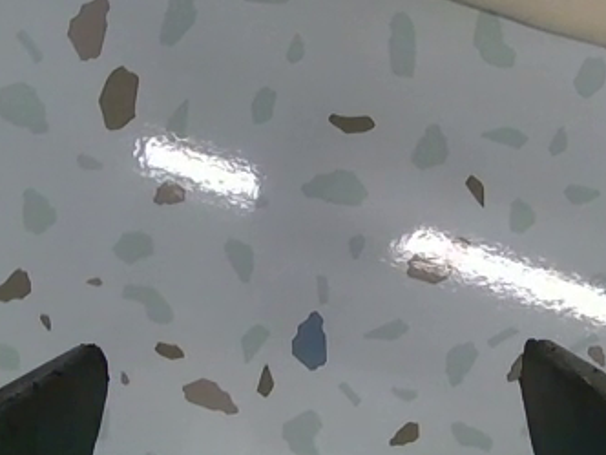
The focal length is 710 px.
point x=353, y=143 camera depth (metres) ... 0.226
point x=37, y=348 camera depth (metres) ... 0.264
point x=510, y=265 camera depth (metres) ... 0.231
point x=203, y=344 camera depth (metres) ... 0.255
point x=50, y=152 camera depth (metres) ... 0.241
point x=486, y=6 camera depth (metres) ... 0.209
